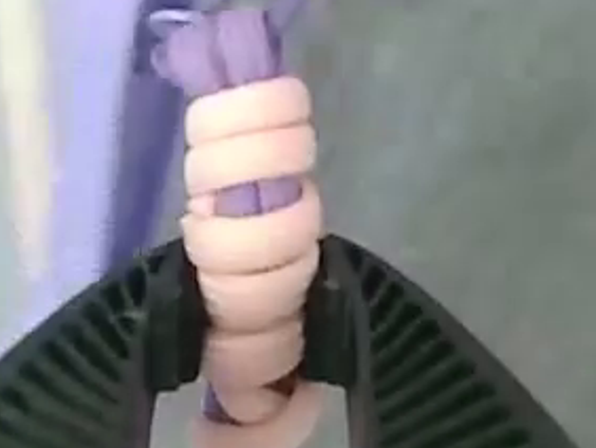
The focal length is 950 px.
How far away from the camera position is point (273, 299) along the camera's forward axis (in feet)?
0.391

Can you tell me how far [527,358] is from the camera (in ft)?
0.905

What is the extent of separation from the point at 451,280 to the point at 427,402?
0.585 feet

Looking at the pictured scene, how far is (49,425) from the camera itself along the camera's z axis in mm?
97

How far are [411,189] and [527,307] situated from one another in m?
0.047

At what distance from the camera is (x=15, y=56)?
256mm

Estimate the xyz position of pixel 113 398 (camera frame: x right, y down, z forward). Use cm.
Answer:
(-1.9, 1.8, 10.1)

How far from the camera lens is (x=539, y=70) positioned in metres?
0.282

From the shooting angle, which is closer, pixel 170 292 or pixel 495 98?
pixel 170 292

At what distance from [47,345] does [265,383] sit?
1.16 inches

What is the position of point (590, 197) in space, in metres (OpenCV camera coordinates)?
(0.087, -0.008, 0.281)

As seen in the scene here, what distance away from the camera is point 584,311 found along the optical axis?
0.278 meters

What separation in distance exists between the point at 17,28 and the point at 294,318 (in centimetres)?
16.6

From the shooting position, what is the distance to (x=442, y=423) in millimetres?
97

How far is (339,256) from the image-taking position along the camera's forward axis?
126 mm

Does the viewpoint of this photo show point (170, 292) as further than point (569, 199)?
No

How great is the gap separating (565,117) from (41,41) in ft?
0.502

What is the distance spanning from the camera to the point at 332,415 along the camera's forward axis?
0.266 meters

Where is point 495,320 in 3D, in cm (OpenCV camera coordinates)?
(5.6, 2.7, 27.6)

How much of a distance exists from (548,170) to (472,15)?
5.2 cm
